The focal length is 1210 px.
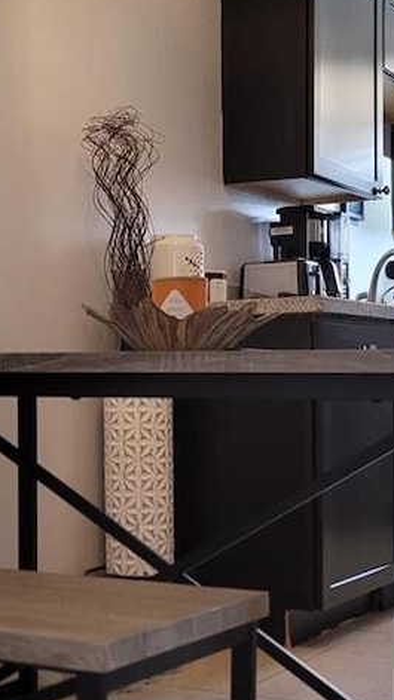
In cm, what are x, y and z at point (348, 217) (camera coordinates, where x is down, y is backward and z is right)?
(-52, -484, 61)

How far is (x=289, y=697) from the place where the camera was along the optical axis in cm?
262

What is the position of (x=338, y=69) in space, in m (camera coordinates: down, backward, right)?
(-0.90, -3.97, 0.46)

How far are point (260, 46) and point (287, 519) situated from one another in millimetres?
1560

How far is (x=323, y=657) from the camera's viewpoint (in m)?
3.02

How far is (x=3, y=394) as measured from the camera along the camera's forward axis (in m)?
2.03

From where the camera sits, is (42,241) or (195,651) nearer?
(195,651)

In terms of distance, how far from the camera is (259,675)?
283cm

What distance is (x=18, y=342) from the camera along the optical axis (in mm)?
2928

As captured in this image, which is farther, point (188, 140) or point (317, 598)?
point (188, 140)

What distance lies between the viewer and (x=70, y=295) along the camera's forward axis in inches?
123

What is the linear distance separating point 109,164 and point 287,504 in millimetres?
1640

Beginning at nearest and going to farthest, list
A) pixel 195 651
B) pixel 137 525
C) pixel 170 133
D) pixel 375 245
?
pixel 195 651
pixel 137 525
pixel 170 133
pixel 375 245

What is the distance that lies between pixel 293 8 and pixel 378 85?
63 cm

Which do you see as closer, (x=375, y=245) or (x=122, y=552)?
(x=122, y=552)

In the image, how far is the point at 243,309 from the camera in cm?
177

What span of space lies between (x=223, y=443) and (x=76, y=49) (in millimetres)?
1084

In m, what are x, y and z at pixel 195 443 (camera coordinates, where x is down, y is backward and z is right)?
(0.25, -3.25, 0.00)

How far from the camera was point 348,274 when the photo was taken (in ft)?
15.2

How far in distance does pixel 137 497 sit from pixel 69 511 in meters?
0.20

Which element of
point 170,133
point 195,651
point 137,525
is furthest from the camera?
point 170,133

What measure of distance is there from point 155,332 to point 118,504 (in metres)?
1.26

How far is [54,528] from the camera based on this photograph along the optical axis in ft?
9.96
